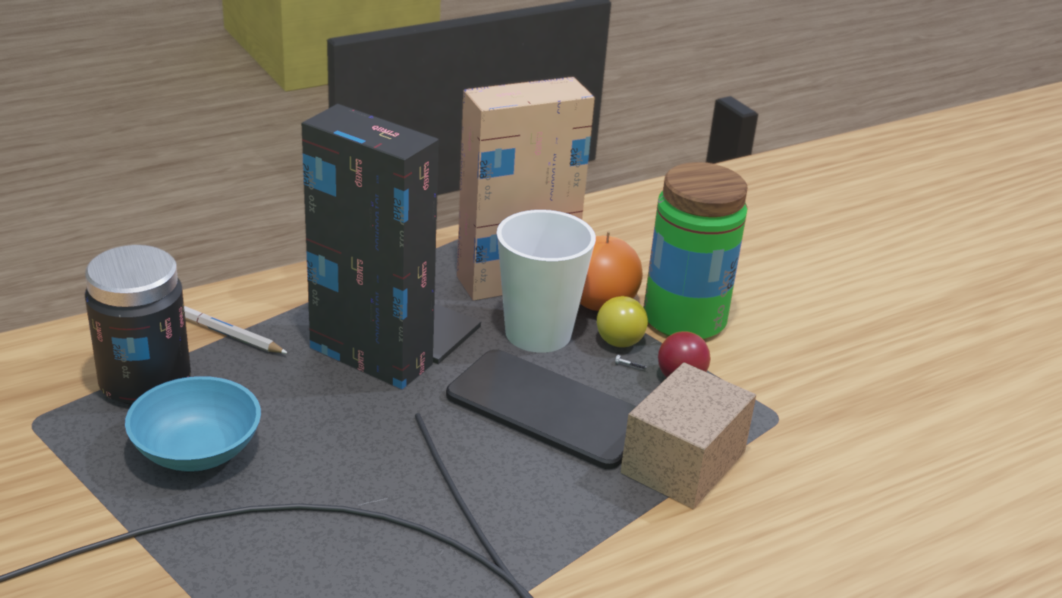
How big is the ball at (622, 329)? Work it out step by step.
Actual span ≈ 3.9 cm
Edge pixels: (622, 297), (622, 347)
Span in the image = 347 - 297 = 50 px
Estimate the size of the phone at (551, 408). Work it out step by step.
Actual span ≈ 13.4 cm
Edge pixels: (463, 372), (625, 439)
Span in the image = √((625 - 463)² + (439 - 372)²) = 175 px
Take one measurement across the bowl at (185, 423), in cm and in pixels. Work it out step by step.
Actual span ≈ 8.7 cm
Edge pixels: (125, 423), (258, 423)
Span in the image = 258 - 125 = 133 px
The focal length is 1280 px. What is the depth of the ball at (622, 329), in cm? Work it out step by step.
Distance from the camera = focal length · actual span / span in the image = 1280 · 3.9 / 50 = 99.8 cm
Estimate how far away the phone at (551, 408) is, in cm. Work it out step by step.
Distance from the camera = focal length · actual span / span in the image = 1280 · 13.4 / 175 = 98.0 cm
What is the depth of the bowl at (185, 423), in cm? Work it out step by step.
Distance from the camera = focal length · actual span / span in the image = 1280 · 8.7 / 133 = 83.7 cm
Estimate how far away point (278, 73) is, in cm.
283.3
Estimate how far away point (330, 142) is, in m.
0.873
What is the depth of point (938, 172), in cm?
130.4
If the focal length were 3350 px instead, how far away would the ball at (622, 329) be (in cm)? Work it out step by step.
Distance from the camera = focal length · actual span / span in the image = 3350 · 3.9 / 50 = 261.3 cm
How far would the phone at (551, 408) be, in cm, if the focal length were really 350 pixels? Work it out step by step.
Distance from the camera = focal length · actual span / span in the image = 350 · 13.4 / 175 = 26.8 cm
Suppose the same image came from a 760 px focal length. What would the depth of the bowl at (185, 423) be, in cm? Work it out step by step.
Distance from the camera = focal length · actual span / span in the image = 760 · 8.7 / 133 = 49.7 cm
